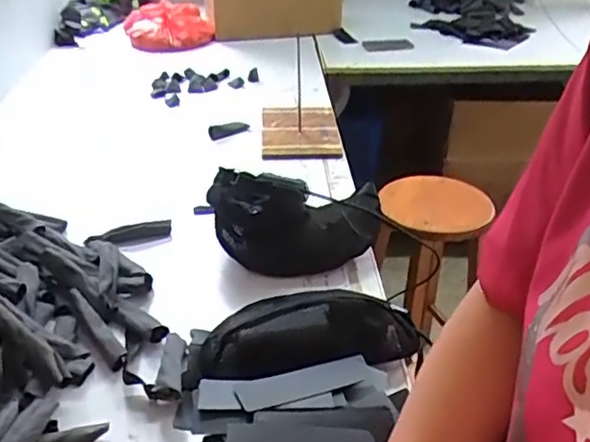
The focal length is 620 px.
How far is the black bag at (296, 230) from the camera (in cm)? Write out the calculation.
Edge pixels: (208, 203), (379, 222)
Physical span: about 29.2 cm
Span in the image = sqrt((379 - 208)^2 + (222 - 203)^2) = 172 px
Depth = focal length * physical span / span in the image = 620 * 29.2 / 172 = 105.3 cm
